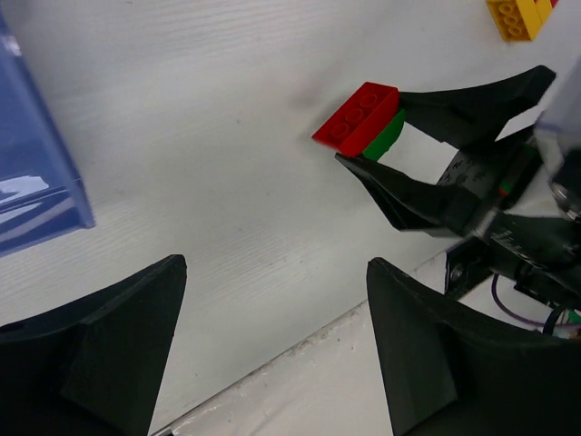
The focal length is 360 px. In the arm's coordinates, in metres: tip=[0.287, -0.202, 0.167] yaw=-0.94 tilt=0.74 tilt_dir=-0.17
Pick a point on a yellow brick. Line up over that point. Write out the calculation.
Yellow brick: pixel (522, 17)
Spot straight below the gripper: (171, 182)
Gap right in the picture ≈ 0.352 m
Gap up in the picture ≈ 0.129 m
Picture right, in the arm's axes = (cos(yaw), sin(yaw)) = (cos(-0.94), sin(-0.94)) = (0.590, -0.808)
Picture up, in the arm's axes = (-sin(yaw), cos(yaw)) = (0.808, 0.590)
Move = gap right · picture right + gap up · picture up = 0.352 · (0.590, -0.808) + 0.129 · (0.808, 0.590) = (0.312, -0.208) m
Goal = tip + move = (0.287, -0.202) + (0.312, -0.208) = (0.599, -0.410) m
Length of the move = √(0.312² + (-0.208)²) = 0.375 m
Lined up to begin with (within 0.02 m)? 0.375 ≥ 0.02, so no
